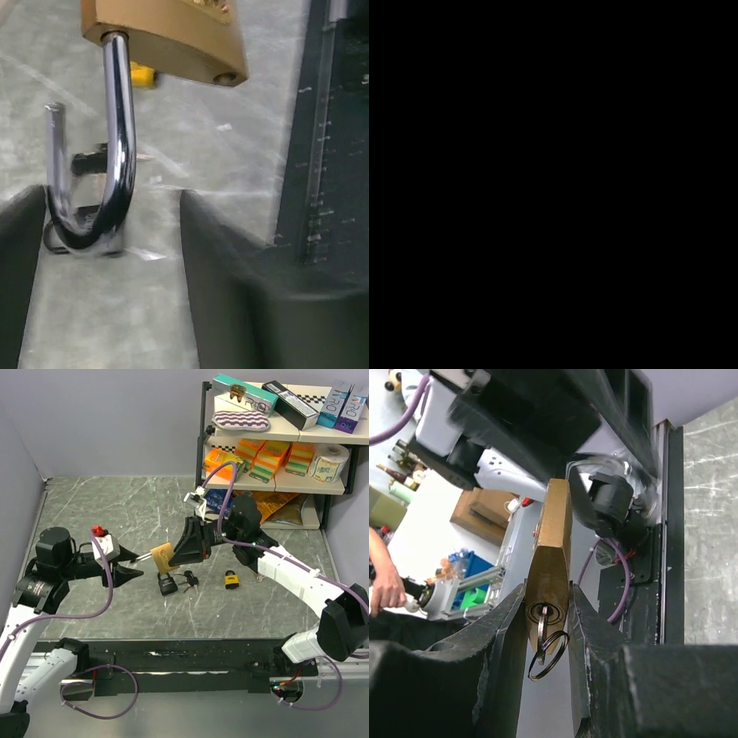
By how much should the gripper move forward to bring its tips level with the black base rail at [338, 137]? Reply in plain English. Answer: Looks like 231 mm.
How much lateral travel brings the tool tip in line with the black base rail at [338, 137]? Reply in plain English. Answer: Estimate: 246 mm to the right.
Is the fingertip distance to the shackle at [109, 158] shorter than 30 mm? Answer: No
